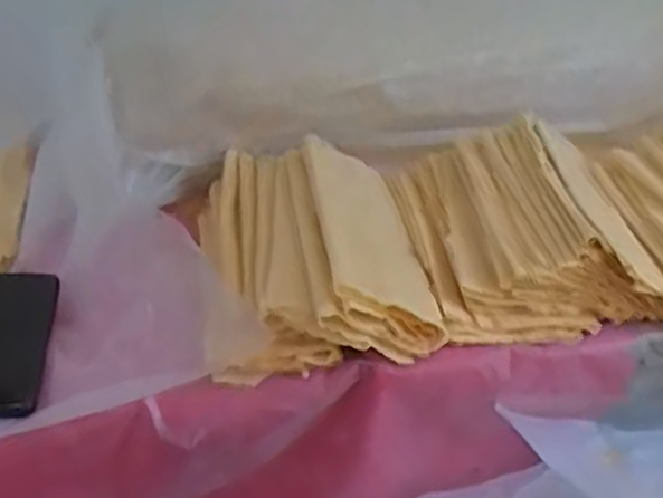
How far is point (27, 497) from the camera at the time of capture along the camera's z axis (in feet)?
2.041

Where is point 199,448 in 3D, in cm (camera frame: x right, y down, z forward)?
(-10.6, 16.1, 63.6)

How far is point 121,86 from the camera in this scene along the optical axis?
903 millimetres

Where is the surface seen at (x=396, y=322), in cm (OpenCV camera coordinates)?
(5.1, 5.8, 63.1)

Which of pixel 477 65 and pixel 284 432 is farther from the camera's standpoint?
pixel 477 65

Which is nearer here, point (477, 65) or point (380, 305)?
point (380, 305)

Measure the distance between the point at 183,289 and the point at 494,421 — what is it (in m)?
0.291

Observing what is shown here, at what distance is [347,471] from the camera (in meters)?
0.674

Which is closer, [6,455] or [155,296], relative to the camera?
[6,455]

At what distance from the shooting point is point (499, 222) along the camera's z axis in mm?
743

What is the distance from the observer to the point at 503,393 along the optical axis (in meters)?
0.675

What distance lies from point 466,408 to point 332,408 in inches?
4.56

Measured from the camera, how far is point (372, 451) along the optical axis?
67.1cm

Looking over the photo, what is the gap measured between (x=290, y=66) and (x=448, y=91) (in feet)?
0.639

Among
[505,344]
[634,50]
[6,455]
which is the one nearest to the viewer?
[6,455]

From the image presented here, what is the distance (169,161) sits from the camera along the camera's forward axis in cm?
87.1

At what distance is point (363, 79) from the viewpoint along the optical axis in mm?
887

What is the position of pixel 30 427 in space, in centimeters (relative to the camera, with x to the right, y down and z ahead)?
(-23.3, 13.8, 60.8)

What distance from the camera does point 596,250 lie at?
658mm

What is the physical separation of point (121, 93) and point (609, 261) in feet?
1.850

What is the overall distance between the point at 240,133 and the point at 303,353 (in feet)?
1.143

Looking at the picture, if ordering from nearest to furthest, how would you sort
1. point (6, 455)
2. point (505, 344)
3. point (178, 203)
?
point (6, 455) < point (505, 344) < point (178, 203)

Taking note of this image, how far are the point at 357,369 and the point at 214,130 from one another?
1.198ft
